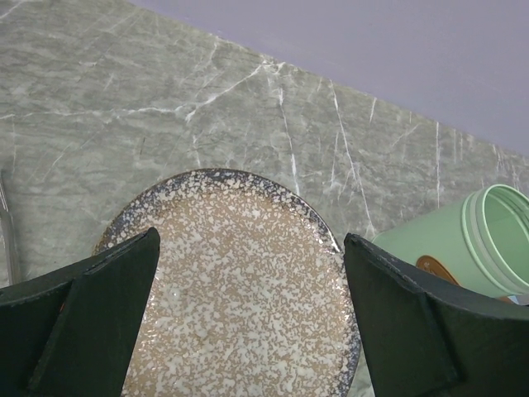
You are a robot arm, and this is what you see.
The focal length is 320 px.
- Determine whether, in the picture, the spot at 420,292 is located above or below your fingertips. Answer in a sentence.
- In the picture, the spot at 420,292 is below the fingertips.
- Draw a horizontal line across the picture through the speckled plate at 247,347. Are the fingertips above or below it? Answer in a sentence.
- The fingertips appear above the speckled plate at 247,347 in the picture.
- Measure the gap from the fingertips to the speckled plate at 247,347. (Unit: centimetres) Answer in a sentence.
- The speckled plate at 247,347 sits 19.5 cm from the gripper's fingertips.
